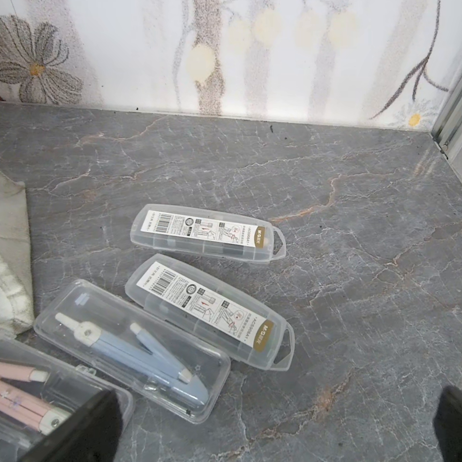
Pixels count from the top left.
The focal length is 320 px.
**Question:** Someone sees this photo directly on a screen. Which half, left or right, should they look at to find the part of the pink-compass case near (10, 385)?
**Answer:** Left

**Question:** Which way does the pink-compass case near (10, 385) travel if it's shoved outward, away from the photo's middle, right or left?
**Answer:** Left

